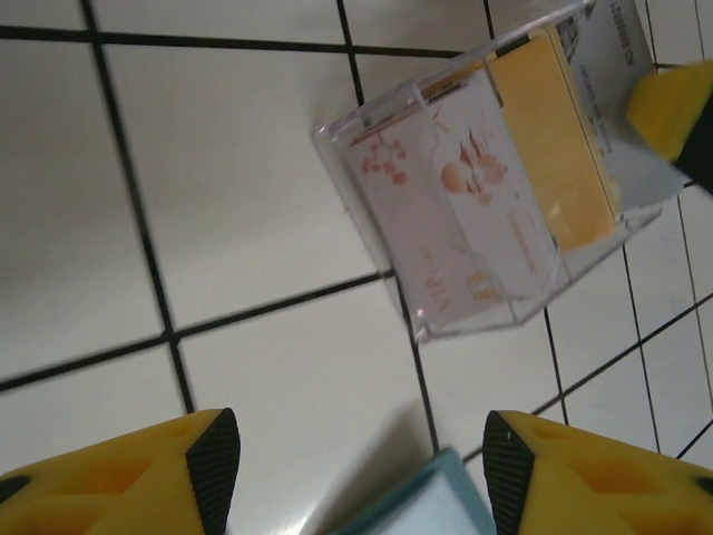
> I'd like the distance from the camera to the spot at pixel x=33, y=383. (Unit: millimeters)
I'd estimate 127 mm.
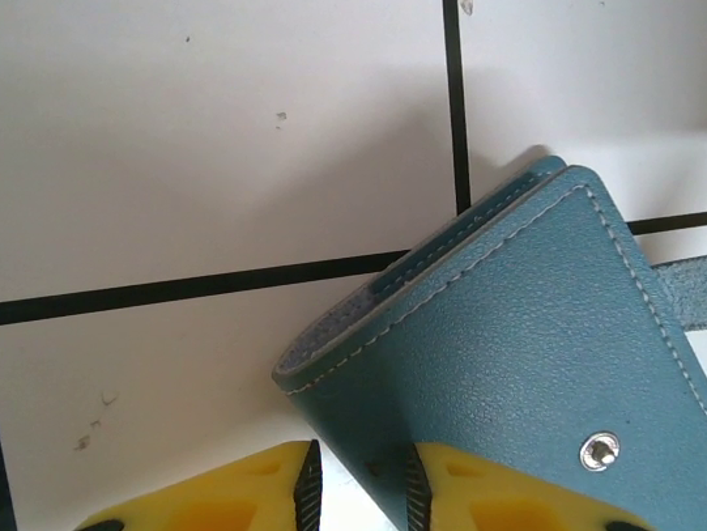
> I'd like the distance from the camera to the spot at pixel x=642, y=345. (Unit: millimeters)
I'd estimate 94 mm.
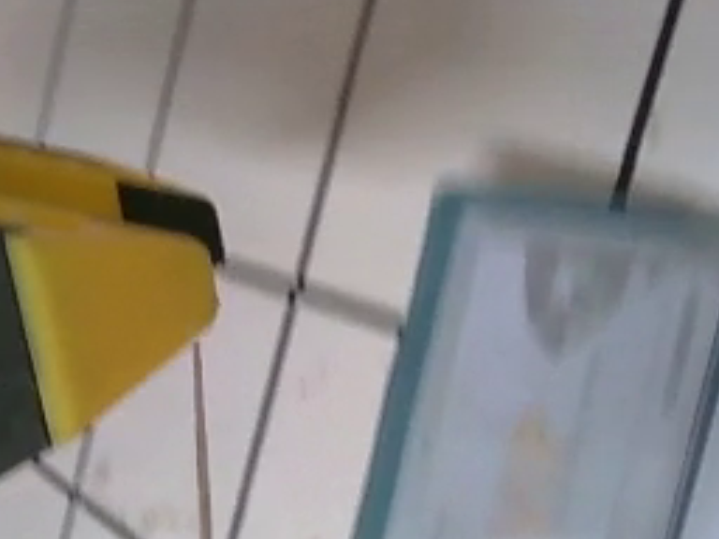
> I'd like the distance from the camera to the spot at pixel x=60, y=523. (Unit: millimeters)
I'd estimate 409 mm.
